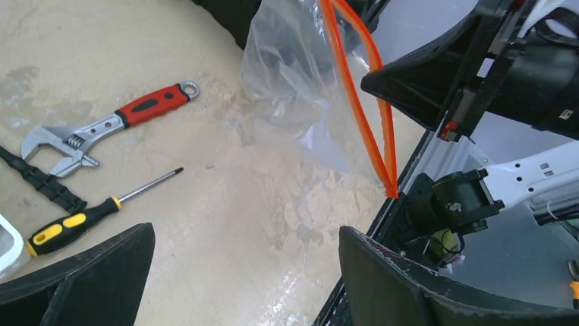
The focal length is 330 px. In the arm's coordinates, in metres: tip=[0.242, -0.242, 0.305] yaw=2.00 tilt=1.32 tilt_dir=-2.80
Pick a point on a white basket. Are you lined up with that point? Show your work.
White basket: pixel (5, 256)
Spot straight below the gripper: (174, 300)
Offset right in the picture: about -0.158 m
Offset up in the picture: about 0.022 m
Picture right, in the arm's axes = (cos(yaw), sin(yaw)) = (cos(2.00), sin(2.00)) = (-0.416, 0.909)
Picture up, in the arm's axes = (-sin(yaw), cos(yaw)) = (-0.909, -0.416)
Move = offset right * picture right + offset up * picture up = -0.158 * (-0.416, 0.909) + 0.022 * (-0.909, -0.416) = (0.046, -0.153) m
Goal = tip + move = (0.242, -0.242) + (0.046, -0.153) = (0.288, -0.395) m
Distance to move = sqrt(0.046^2 + (-0.153)^2) = 0.160 m
Lined up (within 0.02 m)? 0.160 >= 0.02, so no
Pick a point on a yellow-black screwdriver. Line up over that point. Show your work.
Yellow-black screwdriver: pixel (61, 232)
Spot straight below the gripper: (174, 300)
Offset right in the picture: about -0.133 m
Offset up in the picture: about 0.061 m
Picture right, in the arm's axes = (cos(yaw), sin(yaw)) = (cos(2.00), sin(2.00)) = (-0.416, 0.909)
Picture up, in the arm's axes = (-sin(yaw), cos(yaw)) = (-0.909, -0.416)
Move = offset right * picture right + offset up * picture up = -0.133 * (-0.416, 0.909) + 0.061 * (-0.909, -0.416) = (0.000, -0.146) m
Goal = tip + move = (0.242, -0.242) + (0.000, -0.146) = (0.242, -0.388) m
Distance to move = sqrt(0.000^2 + (-0.146)^2) = 0.146 m
Lined up to begin with (within 0.02 m)? 0.146 >= 0.02, so no
